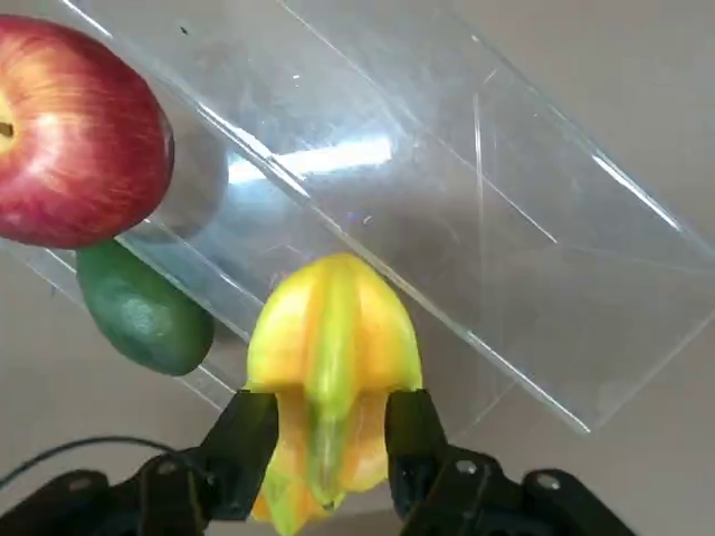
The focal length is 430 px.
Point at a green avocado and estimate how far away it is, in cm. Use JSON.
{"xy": [143, 313], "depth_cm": 22.5}
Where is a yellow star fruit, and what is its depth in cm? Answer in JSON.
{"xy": [333, 347], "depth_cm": 14.8}
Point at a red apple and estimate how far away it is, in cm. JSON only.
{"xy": [79, 134], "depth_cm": 13.5}
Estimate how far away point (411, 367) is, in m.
0.165
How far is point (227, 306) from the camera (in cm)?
31.0
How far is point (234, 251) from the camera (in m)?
0.302
